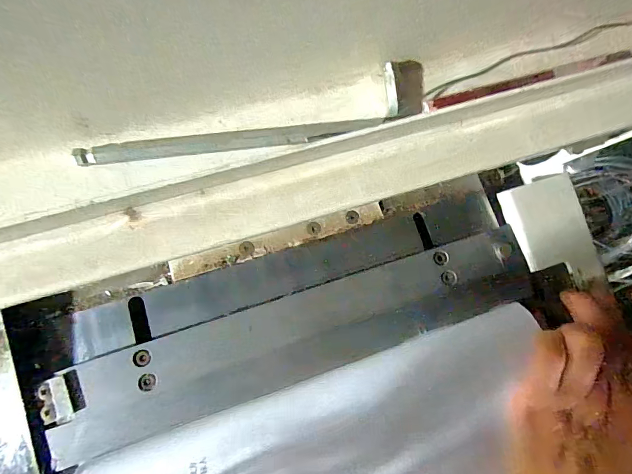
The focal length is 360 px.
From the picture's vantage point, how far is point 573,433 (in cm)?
20.0

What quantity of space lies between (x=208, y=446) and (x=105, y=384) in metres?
0.076

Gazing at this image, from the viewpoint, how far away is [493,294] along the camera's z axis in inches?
10.03

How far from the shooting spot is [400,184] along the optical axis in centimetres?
15.4

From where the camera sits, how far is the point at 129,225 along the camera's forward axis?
139 millimetres

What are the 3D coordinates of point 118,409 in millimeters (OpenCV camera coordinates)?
(-119, 104, 223)

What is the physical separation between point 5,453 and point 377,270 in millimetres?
249

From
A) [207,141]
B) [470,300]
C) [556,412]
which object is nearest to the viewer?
[207,141]

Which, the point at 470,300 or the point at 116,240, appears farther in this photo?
the point at 470,300

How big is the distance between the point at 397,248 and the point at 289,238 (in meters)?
0.079

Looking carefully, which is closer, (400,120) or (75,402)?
(400,120)

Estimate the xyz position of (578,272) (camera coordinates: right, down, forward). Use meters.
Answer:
(0.199, 0.027, 0.263)

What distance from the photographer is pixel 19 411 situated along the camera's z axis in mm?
220

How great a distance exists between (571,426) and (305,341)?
0.539 ft

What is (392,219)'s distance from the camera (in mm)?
267

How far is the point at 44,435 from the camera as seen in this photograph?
0.218 meters

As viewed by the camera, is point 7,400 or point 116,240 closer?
point 116,240

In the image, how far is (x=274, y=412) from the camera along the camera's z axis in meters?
0.217

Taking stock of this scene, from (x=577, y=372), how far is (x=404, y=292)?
11.0 cm

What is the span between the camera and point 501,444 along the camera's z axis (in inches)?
8.40

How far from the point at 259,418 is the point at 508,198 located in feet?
0.763

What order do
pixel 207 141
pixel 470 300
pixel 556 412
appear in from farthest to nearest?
pixel 470 300
pixel 556 412
pixel 207 141

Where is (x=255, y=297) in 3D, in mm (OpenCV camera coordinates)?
(-41, 41, 247)
